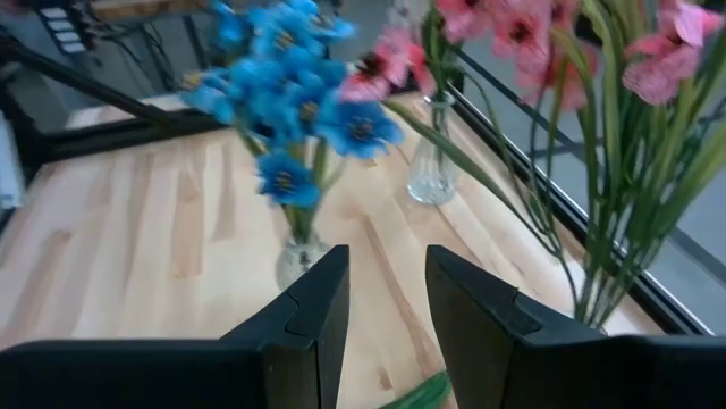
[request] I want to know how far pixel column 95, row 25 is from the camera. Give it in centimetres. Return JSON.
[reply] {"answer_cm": 148.5}
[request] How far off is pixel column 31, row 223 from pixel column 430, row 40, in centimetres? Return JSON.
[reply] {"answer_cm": 60.5}
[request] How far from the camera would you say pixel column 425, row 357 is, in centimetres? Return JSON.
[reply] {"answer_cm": 36.2}
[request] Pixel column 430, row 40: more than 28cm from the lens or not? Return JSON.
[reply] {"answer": true}
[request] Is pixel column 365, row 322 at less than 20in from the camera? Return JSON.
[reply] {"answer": true}
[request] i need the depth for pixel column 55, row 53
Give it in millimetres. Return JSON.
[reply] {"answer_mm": 1521}
